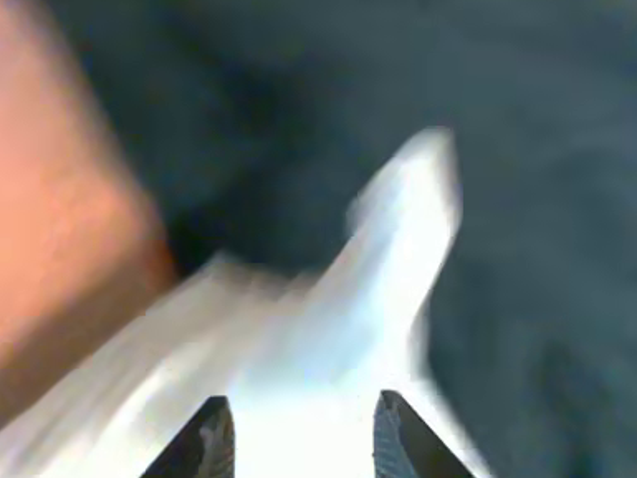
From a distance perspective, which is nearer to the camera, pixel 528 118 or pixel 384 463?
pixel 384 463

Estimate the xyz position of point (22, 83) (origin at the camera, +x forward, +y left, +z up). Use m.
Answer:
(0.314, 0.178, 0.093)

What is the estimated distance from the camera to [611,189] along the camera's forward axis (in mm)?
262

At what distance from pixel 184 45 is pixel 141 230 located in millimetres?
105

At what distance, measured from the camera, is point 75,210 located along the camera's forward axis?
12.02 inches

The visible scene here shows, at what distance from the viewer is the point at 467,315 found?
0.891 ft

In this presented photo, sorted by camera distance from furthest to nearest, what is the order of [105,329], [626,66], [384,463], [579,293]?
1. [105,329]
2. [626,66]
3. [579,293]
4. [384,463]

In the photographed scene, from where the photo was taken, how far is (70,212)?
0.305 m

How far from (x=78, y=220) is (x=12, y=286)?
56mm

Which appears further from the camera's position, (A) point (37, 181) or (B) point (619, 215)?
(A) point (37, 181)

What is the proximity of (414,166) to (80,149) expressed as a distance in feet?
0.626

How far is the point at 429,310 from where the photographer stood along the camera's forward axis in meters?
0.275

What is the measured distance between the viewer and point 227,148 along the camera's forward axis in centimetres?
28.6

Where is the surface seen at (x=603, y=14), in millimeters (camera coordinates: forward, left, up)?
(273, -143, 113)

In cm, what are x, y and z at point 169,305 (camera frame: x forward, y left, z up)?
(28.9, 8.1, -3.6)

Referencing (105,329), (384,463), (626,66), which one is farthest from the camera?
(105,329)

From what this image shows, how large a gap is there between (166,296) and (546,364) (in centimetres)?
19.8

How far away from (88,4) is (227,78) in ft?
0.319

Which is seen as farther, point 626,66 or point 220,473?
point 626,66

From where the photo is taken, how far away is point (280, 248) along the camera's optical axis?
0.939 ft

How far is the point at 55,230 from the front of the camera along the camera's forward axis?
30.6 cm

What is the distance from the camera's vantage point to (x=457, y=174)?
0.273m

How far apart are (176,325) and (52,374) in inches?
3.36
